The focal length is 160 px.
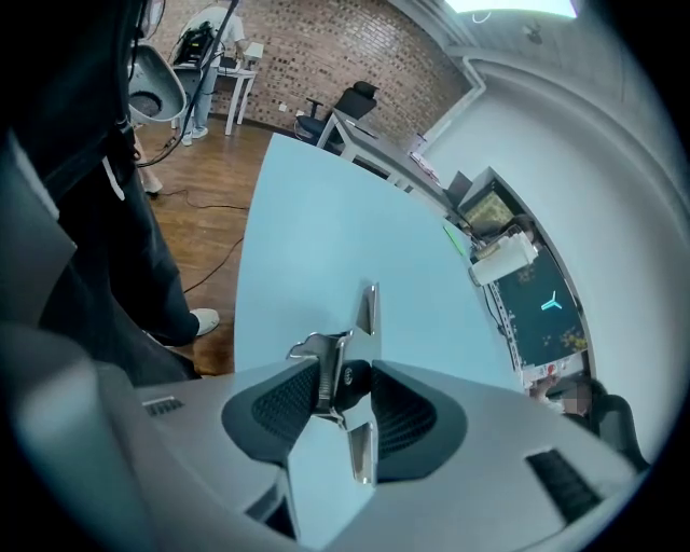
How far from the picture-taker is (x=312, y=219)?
0.193 metres

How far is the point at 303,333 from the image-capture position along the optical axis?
4.96 inches

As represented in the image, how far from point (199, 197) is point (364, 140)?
1.233m

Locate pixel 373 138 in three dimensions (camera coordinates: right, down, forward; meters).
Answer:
(0.173, -0.780, 0.769)

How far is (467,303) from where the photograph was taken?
0.314 meters

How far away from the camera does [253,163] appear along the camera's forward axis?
134.0cm

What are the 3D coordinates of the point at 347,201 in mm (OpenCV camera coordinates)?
(7, -120, 253)

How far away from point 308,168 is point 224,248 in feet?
3.228

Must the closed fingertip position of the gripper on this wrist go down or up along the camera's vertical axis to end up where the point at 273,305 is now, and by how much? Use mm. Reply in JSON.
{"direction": "up", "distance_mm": 27}

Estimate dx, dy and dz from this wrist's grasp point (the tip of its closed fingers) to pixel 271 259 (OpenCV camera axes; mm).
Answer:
(-60, -66, 36)

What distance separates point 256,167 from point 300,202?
1.687m

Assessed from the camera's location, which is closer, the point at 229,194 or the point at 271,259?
the point at 271,259

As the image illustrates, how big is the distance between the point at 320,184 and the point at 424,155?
2715 mm

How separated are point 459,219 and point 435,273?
1.089 m

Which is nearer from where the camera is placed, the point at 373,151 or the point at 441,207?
the point at 373,151

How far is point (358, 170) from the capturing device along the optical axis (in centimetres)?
34.4

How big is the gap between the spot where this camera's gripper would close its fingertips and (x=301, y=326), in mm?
37

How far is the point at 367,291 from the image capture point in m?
0.181

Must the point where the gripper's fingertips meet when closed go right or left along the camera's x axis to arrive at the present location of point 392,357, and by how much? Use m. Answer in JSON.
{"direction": "right", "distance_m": 0.059}

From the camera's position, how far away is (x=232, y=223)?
3.299 feet

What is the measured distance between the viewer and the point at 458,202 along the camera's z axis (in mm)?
934

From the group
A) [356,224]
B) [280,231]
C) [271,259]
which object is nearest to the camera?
[271,259]

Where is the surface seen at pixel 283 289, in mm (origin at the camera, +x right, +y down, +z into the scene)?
(-52, 14, 135)

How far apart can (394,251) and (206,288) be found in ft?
3.442

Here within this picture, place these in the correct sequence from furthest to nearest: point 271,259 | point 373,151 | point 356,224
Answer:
point 373,151 > point 356,224 > point 271,259

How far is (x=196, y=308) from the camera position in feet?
2.360

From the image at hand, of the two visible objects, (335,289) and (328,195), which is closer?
(335,289)
